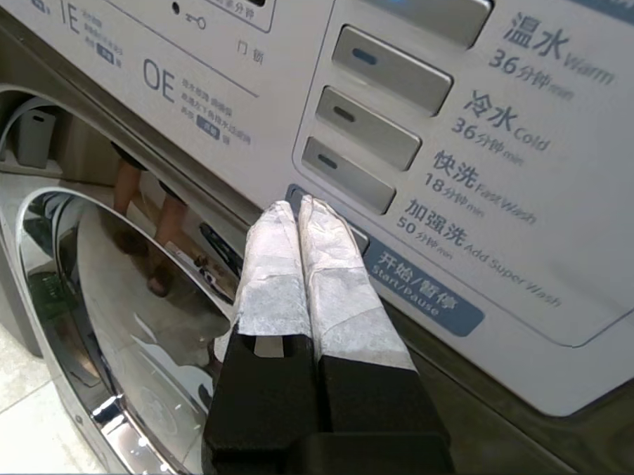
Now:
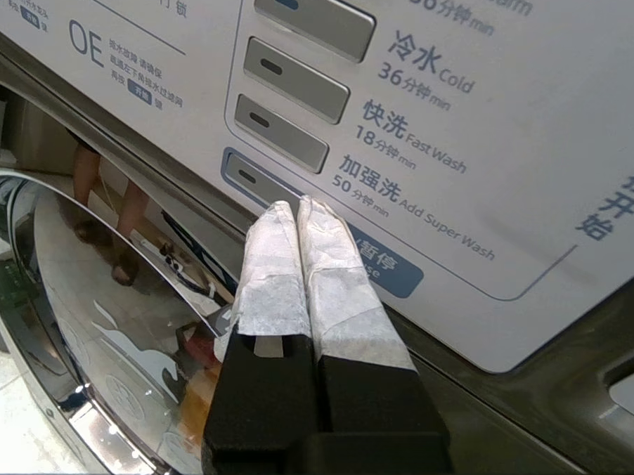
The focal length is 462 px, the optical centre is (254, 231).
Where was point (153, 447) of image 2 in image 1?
[180, 460]
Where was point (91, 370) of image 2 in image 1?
[125, 381]
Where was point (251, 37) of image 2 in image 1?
[326, 86]
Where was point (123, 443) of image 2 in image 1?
[152, 456]
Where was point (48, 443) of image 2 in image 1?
[74, 449]
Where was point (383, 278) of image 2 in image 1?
[441, 316]
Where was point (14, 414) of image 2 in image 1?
[43, 419]
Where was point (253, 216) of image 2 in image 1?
hidden
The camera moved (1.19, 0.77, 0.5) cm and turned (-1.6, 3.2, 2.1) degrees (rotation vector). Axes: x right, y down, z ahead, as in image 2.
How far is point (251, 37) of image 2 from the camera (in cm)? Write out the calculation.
Same point in image 1: (326, 86)
Lens distortion: small
Without the rotation = (326, 86) rotated by (1.6, -3.2, -2.1) degrees = (295, 71)
Disparity in x = 295 - 251 = 44 px
Pixels from centre = 295 - 254 = 41 px
Depth = (focal length * move right - pixels from centre * move ahead) / disparity = (462 * 1.19 - 41 * 0.5) / 44 = (549.78 - 20.5) / 44 = 529.28 / 44 = 12.0 cm
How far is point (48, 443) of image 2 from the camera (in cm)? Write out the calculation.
Same point in image 1: (74, 449)
Lens distortion: small
Without the rotation = (74, 449) rotated by (1.6, -3.2, -2.1) degrees = (54, 445)
Disparity in x = 54 - 48 = 6 px, too small to triangulate
Depth ≈ 96.3 cm
